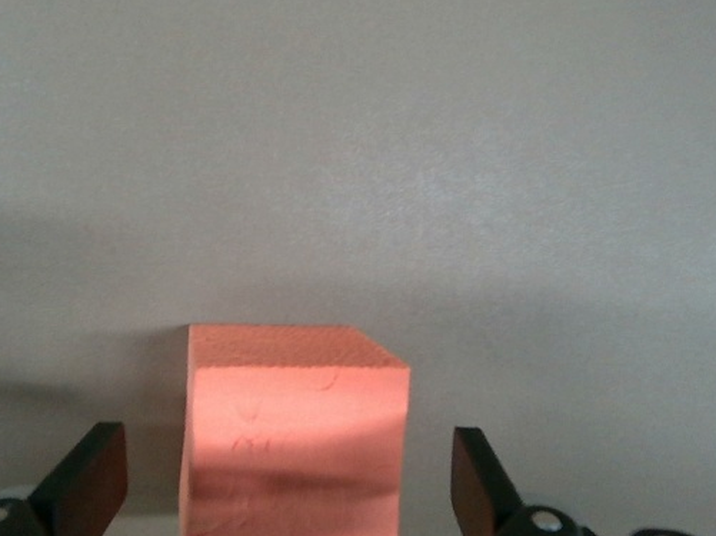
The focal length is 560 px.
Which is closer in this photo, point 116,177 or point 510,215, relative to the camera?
point 116,177

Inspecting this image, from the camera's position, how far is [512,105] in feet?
0.718

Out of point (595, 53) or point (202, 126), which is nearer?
point (202, 126)

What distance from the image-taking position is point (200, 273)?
18.8cm

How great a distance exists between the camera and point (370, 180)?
204 millimetres

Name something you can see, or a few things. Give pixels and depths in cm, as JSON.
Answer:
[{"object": "orange block", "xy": [295, 450], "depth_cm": 14.2}]

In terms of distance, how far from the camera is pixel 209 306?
19.0cm

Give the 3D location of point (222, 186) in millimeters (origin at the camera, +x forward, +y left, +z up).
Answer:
(188, 47, 28)

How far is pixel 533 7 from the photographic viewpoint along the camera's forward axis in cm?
21.8

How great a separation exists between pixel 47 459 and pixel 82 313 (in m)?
0.050

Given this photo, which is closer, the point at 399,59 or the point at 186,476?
the point at 186,476

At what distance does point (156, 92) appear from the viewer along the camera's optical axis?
179 mm

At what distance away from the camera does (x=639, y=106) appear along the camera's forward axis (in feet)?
0.776

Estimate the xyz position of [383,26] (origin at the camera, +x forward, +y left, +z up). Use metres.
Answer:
(0.201, -0.009, 0.089)

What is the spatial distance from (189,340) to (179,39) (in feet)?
0.335

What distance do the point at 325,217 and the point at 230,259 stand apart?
1.45 inches

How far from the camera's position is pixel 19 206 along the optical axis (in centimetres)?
17.0

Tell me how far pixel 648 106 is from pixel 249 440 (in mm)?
211
